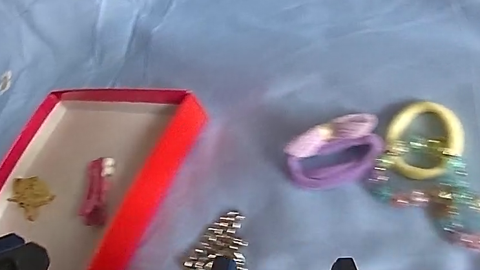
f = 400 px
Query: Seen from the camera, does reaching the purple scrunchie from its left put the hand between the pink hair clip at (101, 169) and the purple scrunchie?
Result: yes
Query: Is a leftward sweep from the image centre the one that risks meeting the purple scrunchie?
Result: no
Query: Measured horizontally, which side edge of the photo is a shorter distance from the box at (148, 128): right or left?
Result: left
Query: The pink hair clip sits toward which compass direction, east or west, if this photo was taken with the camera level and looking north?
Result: west
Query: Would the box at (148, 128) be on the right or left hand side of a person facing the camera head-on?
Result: right
